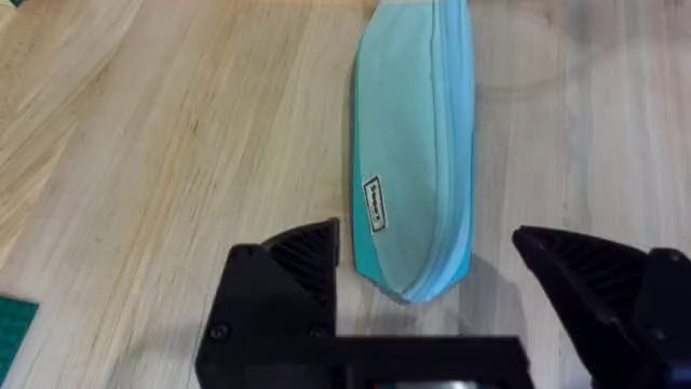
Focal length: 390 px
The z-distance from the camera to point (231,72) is 12.4 in.
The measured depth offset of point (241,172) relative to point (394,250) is 2.5 in.
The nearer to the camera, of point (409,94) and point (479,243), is point (409,94).
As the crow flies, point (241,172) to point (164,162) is 2.2 in.
